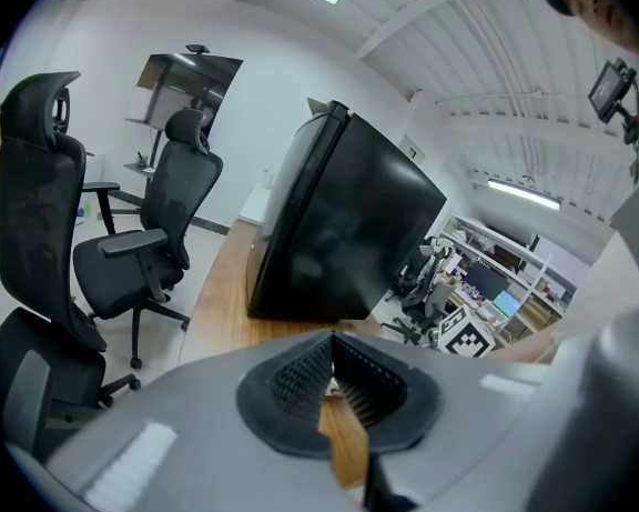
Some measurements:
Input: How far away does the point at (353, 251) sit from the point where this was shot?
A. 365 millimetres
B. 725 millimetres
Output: A.
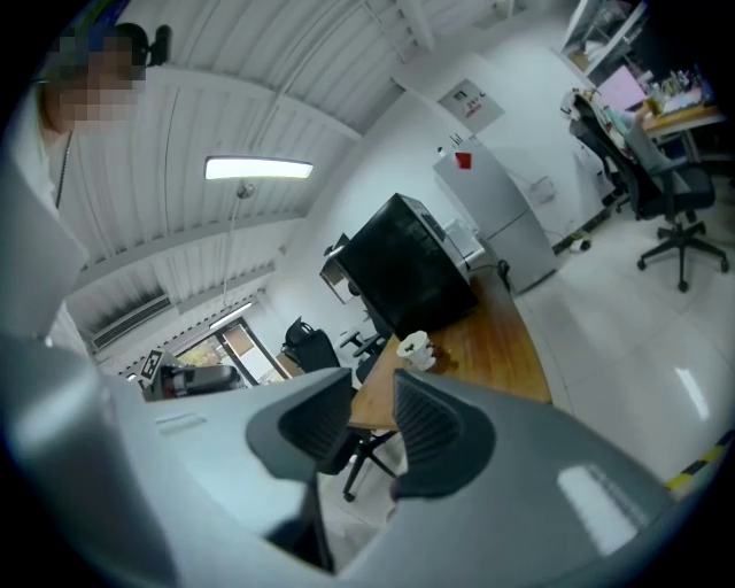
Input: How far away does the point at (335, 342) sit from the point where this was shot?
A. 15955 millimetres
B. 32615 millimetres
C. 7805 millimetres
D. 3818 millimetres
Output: D.
